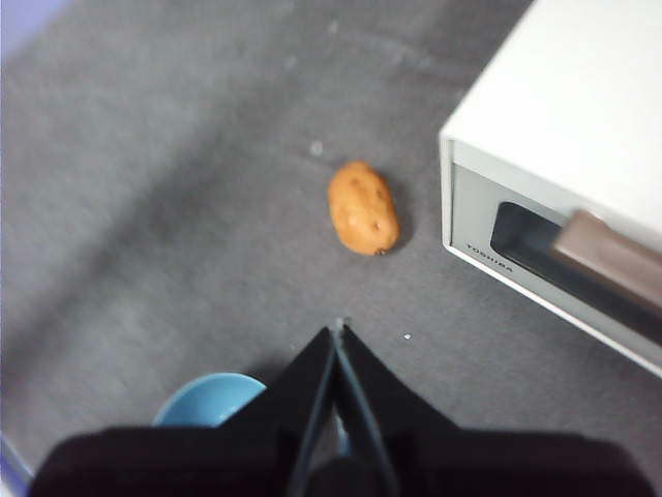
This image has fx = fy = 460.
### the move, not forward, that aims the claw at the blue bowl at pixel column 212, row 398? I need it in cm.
Left by 10.8 centimetres / down by 19.3 centimetres

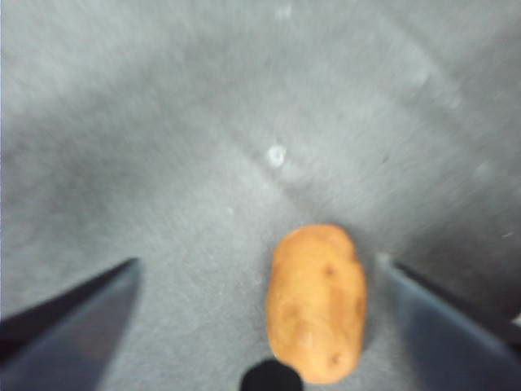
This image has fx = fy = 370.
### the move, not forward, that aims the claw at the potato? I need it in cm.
Right by 2.8 centimetres / down by 5.9 centimetres

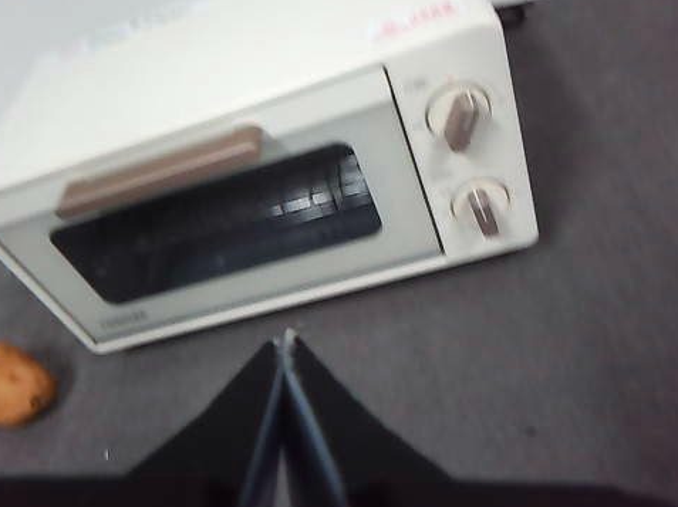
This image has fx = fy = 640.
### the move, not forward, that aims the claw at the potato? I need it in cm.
Left by 22.1 centimetres / down by 22.9 centimetres

